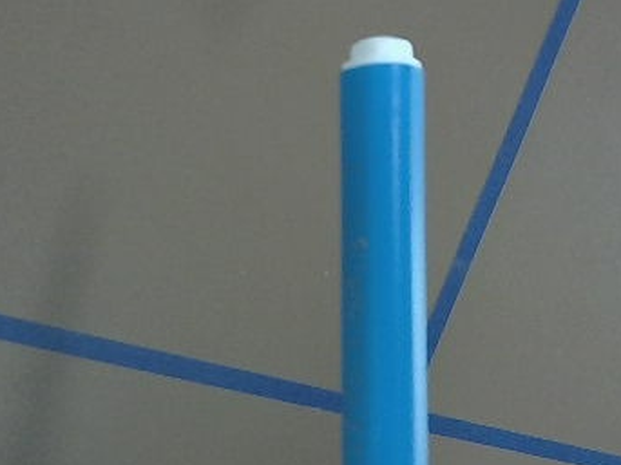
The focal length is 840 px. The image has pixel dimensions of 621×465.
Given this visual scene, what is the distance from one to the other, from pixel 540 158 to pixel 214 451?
20.1 centimetres

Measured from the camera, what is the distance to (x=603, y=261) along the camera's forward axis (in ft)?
1.399

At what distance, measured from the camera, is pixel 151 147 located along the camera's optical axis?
32.8cm

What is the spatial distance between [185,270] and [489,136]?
15.0 centimetres

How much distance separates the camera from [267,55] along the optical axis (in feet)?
1.093

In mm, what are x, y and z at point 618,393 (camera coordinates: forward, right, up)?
(456, 165, -86)

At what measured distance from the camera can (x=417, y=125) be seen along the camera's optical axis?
143 mm

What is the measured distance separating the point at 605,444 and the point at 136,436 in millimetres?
255

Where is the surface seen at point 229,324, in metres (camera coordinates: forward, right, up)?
(0.364, -0.035, -0.039)

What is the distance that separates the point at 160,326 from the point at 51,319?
0.143ft

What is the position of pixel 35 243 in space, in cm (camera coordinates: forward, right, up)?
(32.4, -10.6, -0.4)

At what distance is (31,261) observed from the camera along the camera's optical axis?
325mm

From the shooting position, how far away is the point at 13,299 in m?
0.328

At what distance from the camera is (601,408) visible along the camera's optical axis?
0.455m

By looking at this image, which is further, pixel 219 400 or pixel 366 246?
pixel 219 400

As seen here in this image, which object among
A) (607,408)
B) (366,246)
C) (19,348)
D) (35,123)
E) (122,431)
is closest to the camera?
(366,246)

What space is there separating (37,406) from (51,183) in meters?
0.092

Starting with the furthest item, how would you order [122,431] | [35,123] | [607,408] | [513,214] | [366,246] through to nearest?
[607,408], [513,214], [122,431], [35,123], [366,246]

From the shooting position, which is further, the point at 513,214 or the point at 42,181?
the point at 513,214

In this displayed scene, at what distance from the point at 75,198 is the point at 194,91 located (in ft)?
0.204

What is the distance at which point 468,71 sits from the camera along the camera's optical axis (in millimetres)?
367

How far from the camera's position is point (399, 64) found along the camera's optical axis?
0.140 meters

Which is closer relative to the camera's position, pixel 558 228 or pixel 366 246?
pixel 366 246
